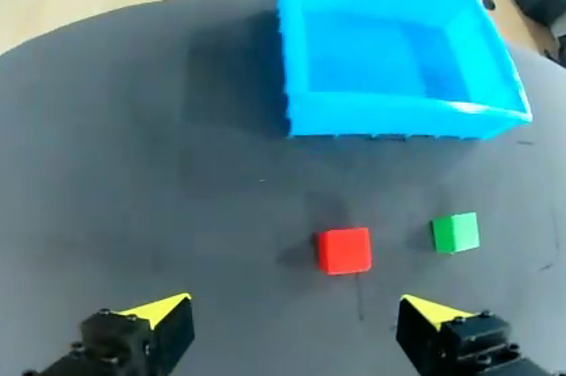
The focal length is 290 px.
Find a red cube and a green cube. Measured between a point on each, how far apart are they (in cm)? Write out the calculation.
Red cube: at (343, 249), depth ≈ 19.0 cm
Green cube: at (454, 233), depth ≈ 20.2 cm
Difference in the image plane ≈ 9.5 cm
Depth difference = 20.2 - 19.0 = 1.2 cm
Distance = sqrt(difference in the image plane^2 + depth difference^2) = sqrt(9.5^2 + 1.2^2) = 9.6 cm
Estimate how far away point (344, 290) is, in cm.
21.1
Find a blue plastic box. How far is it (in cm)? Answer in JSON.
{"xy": [394, 53], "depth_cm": 25.7}
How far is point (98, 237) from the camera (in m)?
0.193
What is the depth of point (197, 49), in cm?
23.7
